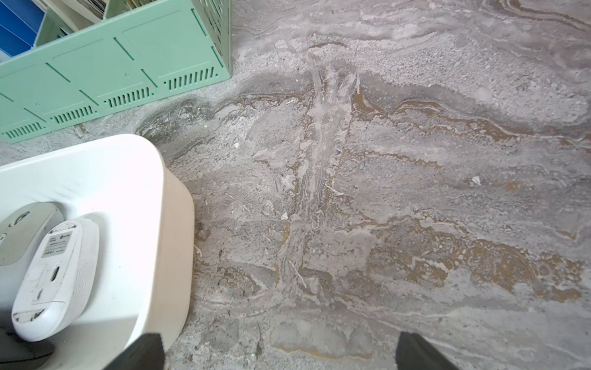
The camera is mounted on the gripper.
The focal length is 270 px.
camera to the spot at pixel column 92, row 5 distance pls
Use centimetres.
25.5 centimetres
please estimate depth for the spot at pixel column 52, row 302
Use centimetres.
19.8 centimetres
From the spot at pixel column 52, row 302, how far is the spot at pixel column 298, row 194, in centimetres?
21.2 centimetres
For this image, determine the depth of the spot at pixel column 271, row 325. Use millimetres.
191 millimetres
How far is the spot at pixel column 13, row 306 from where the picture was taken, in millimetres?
204 millimetres
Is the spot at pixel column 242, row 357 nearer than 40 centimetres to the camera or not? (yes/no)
yes
